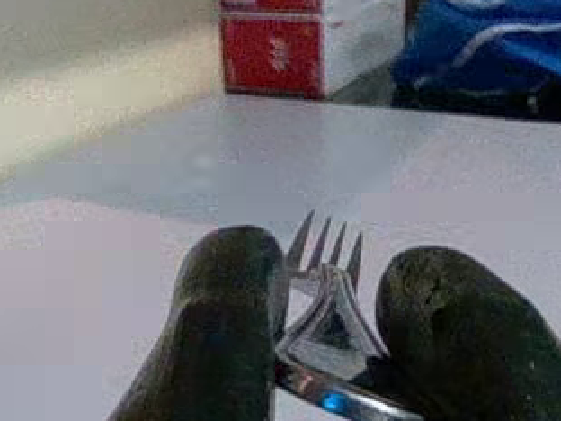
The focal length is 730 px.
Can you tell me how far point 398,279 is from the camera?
9.5 centimetres

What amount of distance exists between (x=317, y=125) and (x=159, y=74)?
0.21 m

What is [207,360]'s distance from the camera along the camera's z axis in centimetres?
6.7

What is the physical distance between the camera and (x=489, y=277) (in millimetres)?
87

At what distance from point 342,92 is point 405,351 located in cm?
89.5

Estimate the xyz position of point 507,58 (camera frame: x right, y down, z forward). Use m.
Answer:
(0.261, -0.174, 0.833)

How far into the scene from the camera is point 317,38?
91.0 centimetres

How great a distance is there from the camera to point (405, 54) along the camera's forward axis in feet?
3.08

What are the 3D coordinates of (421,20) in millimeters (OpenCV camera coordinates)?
(177, -239, 912)

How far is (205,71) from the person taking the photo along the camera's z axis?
944 mm

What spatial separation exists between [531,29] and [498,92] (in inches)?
3.44

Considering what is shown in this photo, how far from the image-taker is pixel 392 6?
3.654 ft

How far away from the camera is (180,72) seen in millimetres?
900

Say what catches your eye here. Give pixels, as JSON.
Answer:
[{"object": "silver fork", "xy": [324, 286]}]
